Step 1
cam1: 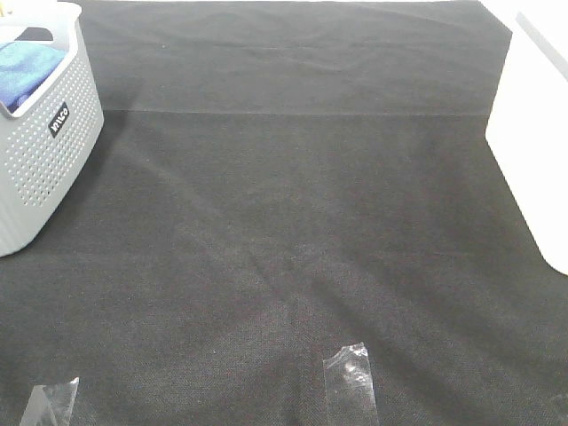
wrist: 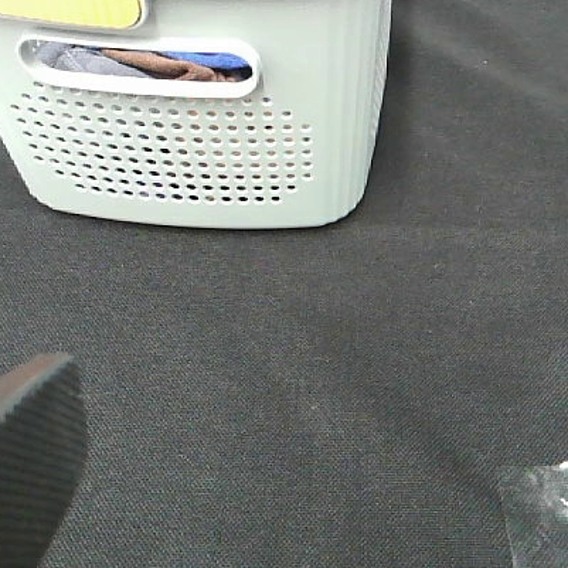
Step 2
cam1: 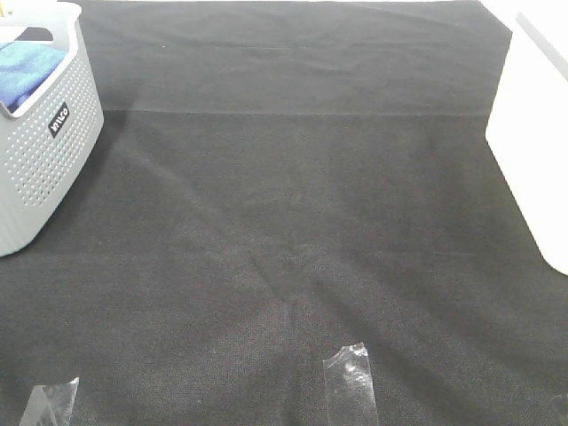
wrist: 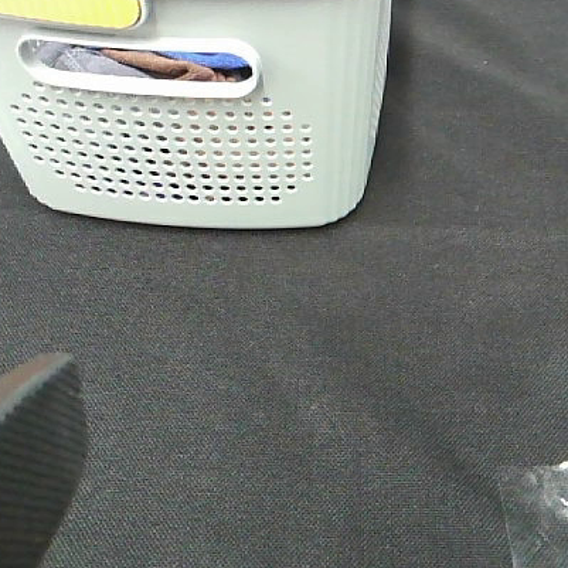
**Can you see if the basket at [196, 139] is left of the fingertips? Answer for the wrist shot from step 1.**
yes

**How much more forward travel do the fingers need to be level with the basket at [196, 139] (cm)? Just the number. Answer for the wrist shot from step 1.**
28.4

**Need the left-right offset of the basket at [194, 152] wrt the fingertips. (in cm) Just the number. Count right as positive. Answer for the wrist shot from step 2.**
-9.1

